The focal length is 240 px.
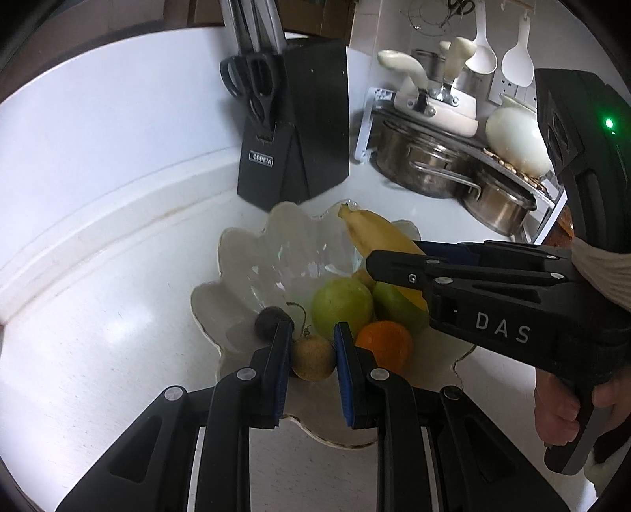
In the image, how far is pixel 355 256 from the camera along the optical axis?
222 millimetres

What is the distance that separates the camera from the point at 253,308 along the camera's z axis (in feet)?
0.584

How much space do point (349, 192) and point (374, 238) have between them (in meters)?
0.247

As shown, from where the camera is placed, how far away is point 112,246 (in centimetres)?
23.2

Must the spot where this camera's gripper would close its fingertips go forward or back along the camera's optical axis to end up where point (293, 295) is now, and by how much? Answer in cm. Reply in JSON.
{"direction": "forward", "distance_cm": 7.2}

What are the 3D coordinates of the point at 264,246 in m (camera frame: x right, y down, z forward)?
(-0.040, -0.017, 0.198)

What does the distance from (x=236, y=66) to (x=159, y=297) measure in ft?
0.804

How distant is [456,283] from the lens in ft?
0.248

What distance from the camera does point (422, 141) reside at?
0.354 m

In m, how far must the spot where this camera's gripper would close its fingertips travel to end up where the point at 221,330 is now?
0.057

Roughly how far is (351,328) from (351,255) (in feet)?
0.268

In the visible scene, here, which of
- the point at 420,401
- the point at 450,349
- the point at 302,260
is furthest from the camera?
the point at 302,260

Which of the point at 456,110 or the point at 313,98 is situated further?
the point at 456,110

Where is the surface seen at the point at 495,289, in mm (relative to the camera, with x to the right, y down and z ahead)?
(61, 7, 64)

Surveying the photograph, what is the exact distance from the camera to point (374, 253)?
0.460 ft

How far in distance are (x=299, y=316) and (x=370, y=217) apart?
9.2 centimetres

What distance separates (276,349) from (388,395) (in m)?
0.049

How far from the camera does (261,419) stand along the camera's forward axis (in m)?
0.062

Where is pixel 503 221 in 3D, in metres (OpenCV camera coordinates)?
(0.367, -0.088, 0.356)

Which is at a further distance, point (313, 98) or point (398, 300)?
point (313, 98)

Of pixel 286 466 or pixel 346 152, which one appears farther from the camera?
pixel 346 152

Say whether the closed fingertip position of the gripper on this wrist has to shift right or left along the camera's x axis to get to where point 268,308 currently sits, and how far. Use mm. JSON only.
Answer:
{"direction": "left", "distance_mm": 33}

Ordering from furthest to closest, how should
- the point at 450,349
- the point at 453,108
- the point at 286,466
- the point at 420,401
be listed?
the point at 453,108
the point at 450,349
the point at 286,466
the point at 420,401

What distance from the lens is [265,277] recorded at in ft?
0.638

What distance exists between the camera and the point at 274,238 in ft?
0.672

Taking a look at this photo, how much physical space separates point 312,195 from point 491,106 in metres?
0.486

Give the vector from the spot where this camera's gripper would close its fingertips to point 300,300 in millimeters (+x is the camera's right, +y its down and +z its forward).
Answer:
(-10, -8, 70)
